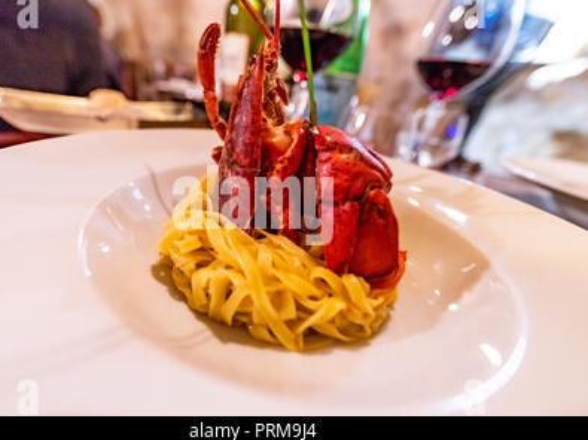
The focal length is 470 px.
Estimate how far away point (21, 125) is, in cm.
43.1
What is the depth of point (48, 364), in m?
0.181
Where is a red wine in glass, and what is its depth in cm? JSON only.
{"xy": [319, 48], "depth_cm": 51.0}
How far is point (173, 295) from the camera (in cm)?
30.6
